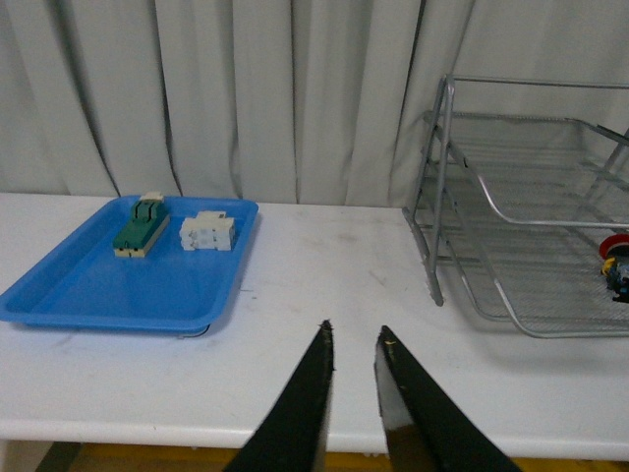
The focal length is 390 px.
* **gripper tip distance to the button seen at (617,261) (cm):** 40.3
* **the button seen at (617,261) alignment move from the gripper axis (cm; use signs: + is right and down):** [29.0, 13.8]
